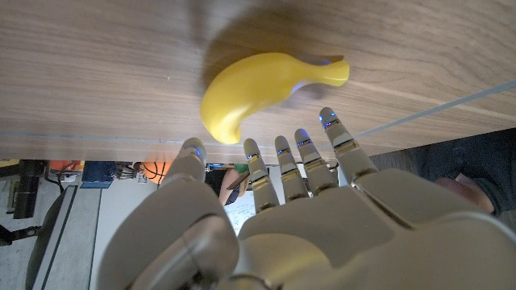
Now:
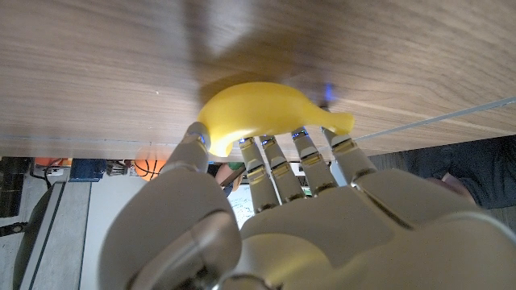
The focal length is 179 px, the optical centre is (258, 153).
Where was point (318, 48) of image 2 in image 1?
[327, 18]
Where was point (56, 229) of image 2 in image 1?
[67, 236]
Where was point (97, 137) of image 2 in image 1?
[109, 134]
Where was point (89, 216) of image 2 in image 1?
[99, 222]
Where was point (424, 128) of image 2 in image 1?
[436, 117]
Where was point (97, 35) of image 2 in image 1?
[114, 10]
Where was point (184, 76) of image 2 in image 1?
[194, 56]
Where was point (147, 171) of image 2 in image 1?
[156, 173]
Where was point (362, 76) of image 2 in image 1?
[372, 51]
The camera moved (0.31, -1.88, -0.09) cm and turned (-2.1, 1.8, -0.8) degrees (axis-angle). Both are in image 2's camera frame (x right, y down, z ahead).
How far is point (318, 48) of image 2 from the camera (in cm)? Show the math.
Match in image 1: (327, 18)
Lens distortion: small, but non-square pixels can throw off triangulation
Depth ≈ 9.9 cm
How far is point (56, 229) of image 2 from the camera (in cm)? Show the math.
Match in image 1: (67, 236)
Lens distortion: small, but non-square pixels can throw off triangulation
Depth ≈ 143.3 cm
